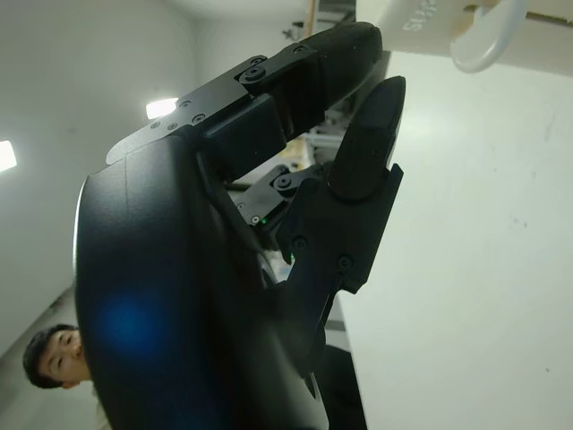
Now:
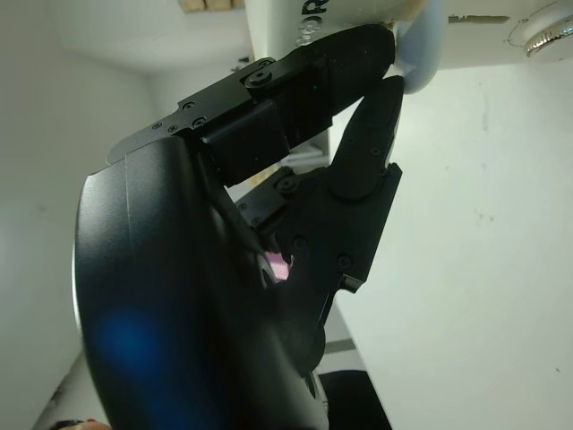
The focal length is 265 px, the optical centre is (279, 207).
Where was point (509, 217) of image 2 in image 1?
[544, 226]
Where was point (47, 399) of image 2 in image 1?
[46, 306]
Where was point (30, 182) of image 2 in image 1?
[68, 102]
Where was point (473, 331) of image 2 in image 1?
[472, 327]
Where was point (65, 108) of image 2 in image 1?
[113, 36]
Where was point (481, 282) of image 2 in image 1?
[495, 283]
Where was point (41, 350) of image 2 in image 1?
[49, 261]
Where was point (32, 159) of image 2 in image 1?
[73, 79]
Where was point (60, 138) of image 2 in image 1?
[103, 65]
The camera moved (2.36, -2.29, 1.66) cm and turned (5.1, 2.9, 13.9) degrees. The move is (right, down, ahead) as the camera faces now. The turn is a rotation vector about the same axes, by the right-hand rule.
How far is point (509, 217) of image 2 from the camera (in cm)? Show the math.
Match in image 1: (544, 226)
Lens distortion: small
Without the rotation = (544, 226) rotated by (-5.1, -2.9, -13.9) degrees = (518, 188)
Parallax in y = 188 - 217 = -29 px
Pixels from centre = 188 - 207 = -19 px
Depth = (focal length * move down - pixels from centre * move ahead) / parallax = (265 * (-2.29) - (-19) * 1.66) / (-29) = (-606.85 - (-31.54)) / (-29) = -575.31 / (-29) = 19.8 cm
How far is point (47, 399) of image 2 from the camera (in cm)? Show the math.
Match in image 1: (46, 306)
Lens distortion: too large to triangulate
Estimated depth: about 276.9 cm
